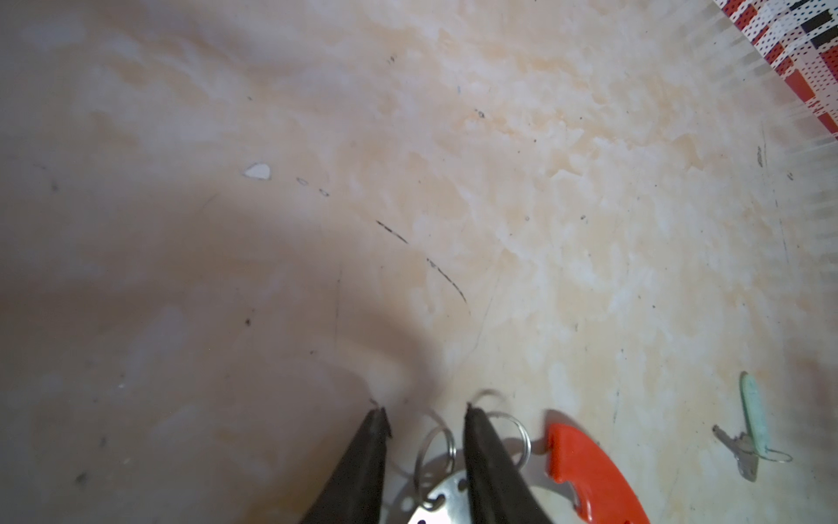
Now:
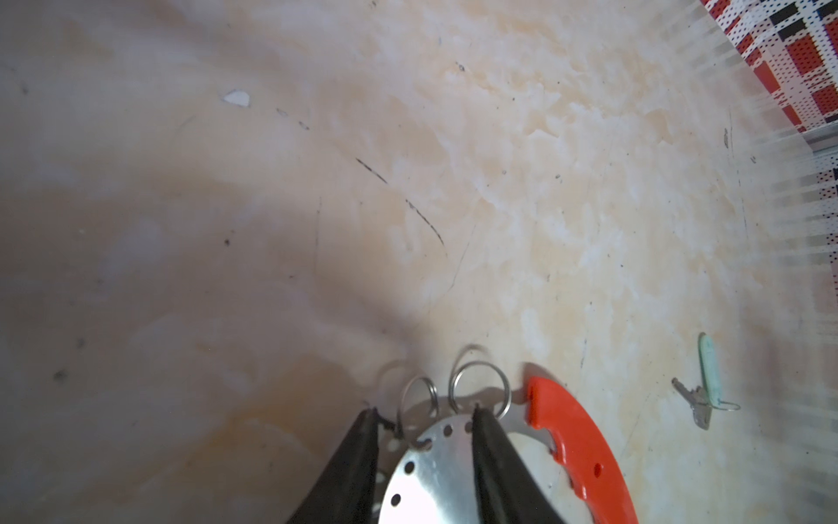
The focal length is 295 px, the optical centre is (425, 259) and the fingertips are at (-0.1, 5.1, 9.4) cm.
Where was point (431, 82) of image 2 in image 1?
[450, 133]
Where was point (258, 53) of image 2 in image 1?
[278, 124]
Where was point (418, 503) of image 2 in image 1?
out of view
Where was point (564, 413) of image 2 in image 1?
[589, 464]
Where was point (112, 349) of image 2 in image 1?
[132, 446]
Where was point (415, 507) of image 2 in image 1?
out of view
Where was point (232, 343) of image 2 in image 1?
[252, 429]
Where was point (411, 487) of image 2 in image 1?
out of view
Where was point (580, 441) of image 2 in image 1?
[607, 495]
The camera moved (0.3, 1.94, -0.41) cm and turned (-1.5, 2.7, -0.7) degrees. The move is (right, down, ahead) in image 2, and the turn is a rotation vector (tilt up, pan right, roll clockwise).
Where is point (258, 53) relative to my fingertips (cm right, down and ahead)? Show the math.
In image 1: (278, 124)
Lens distortion: small, but non-square pixels can throw off triangulation
Depth by eye: about 10.1 cm
Right of the camera: about -5.7 cm
Down from the camera: about -6.6 cm
Offset = (right, down, depth) - fingertips = (-5.7, -6.6, 10.1) - (-0.1, 5.1, 9.4) = (-5.6, -11.7, 0.7) cm
Is that point where the fingertips would close? no
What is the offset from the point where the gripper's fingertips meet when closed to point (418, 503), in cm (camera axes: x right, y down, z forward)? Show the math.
In image 1: out of view, so can't triangulate
Depth by eye: about 10.1 cm
Right of the camera: about -0.2 cm
Down from the camera: about 7.8 cm
Offset = (right, down, depth) - fingertips = (-0.2, 7.8, 10.1) - (-0.1, 5.1, 9.4) = (-0.1, 2.7, 0.7) cm
Is that point where the fingertips would close? no
